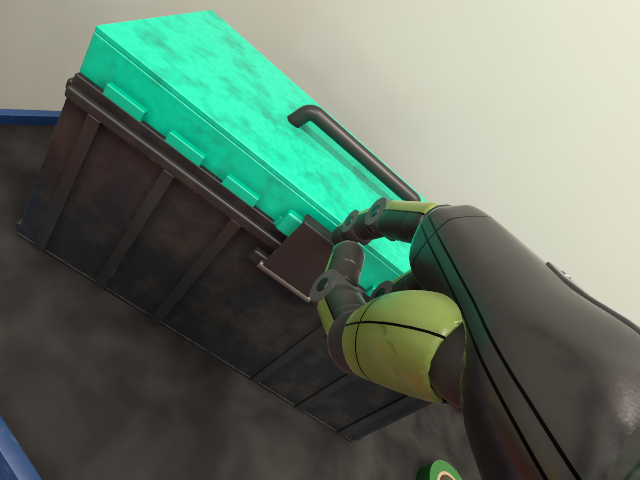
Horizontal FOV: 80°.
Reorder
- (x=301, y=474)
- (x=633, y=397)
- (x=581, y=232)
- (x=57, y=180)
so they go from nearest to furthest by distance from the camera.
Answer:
(x=633, y=397) < (x=57, y=180) < (x=301, y=474) < (x=581, y=232)

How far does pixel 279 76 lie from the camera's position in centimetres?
33.2

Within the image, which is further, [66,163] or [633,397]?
[66,163]

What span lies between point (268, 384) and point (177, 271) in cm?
13.4

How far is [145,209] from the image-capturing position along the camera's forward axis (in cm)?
25.2

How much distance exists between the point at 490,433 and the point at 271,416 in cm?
29.6

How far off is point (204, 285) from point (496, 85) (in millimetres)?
404

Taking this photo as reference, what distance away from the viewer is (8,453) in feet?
0.677

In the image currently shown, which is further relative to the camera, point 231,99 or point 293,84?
point 293,84

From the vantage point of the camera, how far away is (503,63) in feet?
1.465

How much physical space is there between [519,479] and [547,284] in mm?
43

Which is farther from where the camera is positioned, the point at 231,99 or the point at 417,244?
the point at 231,99

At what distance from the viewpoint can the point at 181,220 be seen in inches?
10.08

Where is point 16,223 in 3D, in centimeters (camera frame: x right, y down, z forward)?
(-22.5, -1.2, 28.5)

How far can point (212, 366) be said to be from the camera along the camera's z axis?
32.7cm

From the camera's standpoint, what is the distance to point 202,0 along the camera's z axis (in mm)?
614

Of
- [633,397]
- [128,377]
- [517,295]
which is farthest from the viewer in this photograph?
[128,377]

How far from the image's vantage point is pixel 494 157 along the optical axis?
18.71 inches

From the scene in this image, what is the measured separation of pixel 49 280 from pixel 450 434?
46.5cm

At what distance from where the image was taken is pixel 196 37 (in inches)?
10.63

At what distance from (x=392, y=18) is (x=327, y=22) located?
9.3 centimetres

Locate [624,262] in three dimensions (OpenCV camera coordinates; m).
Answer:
(0.349, 0.026, 0.440)

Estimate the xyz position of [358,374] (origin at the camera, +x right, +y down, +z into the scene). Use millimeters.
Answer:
(12, 43, 123)
